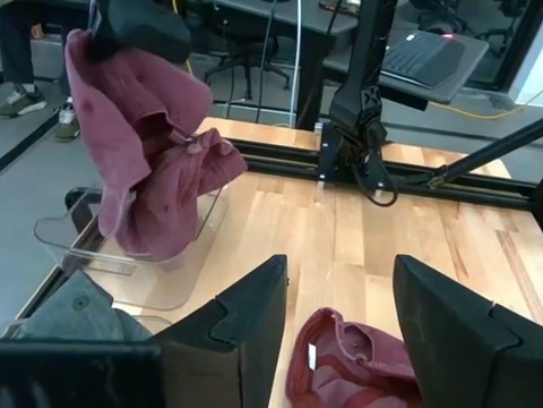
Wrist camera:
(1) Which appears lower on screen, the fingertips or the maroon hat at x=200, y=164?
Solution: In the 2D image, the fingertips appear lower than the maroon hat at x=200, y=164.
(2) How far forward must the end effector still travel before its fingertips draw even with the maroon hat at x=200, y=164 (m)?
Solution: 0.314 m along the approach axis.
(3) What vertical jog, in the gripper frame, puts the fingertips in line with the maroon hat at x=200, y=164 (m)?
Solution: Go 0.042 m down.
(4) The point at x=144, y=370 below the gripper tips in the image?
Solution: Yes.
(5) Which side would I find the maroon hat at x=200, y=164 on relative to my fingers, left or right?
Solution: Left, that's it.
